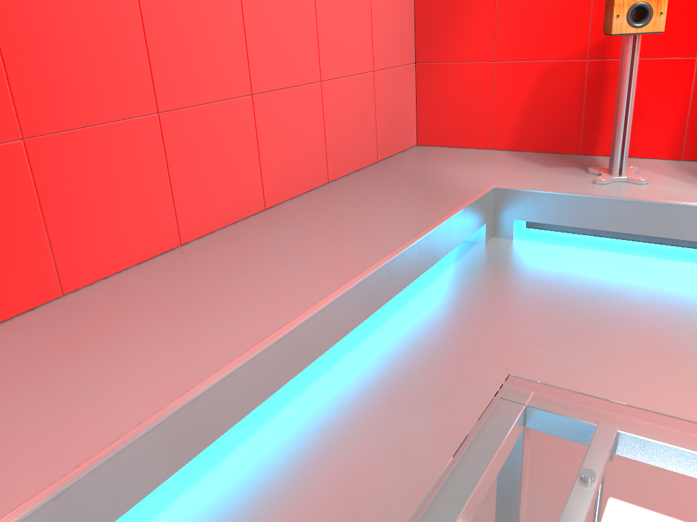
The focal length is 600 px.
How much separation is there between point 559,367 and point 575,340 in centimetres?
19

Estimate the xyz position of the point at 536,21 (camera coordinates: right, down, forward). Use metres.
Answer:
(1.00, -1.28, 3.22)

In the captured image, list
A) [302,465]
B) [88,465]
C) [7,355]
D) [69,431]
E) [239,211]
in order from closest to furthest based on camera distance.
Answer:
[88,465] < [69,431] < [302,465] < [7,355] < [239,211]

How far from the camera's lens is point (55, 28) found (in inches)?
69.8

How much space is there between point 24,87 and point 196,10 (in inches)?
28.8

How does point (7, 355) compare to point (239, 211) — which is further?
point (239, 211)

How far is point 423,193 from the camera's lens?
9.18 feet

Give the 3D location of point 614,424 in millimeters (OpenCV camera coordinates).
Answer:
(218, 134, 495)

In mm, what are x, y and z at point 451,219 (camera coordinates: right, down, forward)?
(419, -167, 2453)

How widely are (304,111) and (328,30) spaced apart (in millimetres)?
421

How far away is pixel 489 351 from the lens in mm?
1939

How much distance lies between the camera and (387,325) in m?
2.14

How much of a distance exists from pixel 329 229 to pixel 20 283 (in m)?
1.10

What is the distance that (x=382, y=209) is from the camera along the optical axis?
260 centimetres

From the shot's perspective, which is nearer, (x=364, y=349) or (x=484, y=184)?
(x=364, y=349)

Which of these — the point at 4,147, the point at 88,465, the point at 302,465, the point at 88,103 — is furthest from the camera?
the point at 88,103

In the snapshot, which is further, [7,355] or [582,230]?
[582,230]

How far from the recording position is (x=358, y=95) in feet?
10.5

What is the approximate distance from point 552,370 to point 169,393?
1110 mm

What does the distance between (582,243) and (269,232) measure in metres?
1.43

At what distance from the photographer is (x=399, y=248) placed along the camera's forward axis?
2137mm

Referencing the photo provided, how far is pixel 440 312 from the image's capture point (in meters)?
2.21

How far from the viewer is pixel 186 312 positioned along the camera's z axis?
1.76 meters
